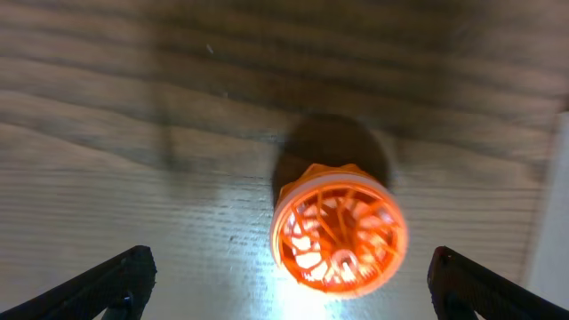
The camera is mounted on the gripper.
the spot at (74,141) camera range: 0.120 m
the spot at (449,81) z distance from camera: 0.114 m
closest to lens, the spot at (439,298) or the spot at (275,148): the spot at (439,298)
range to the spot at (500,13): 0.108 m
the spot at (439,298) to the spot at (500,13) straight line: 0.105 m
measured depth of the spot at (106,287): 0.073 m
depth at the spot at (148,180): 0.125 m
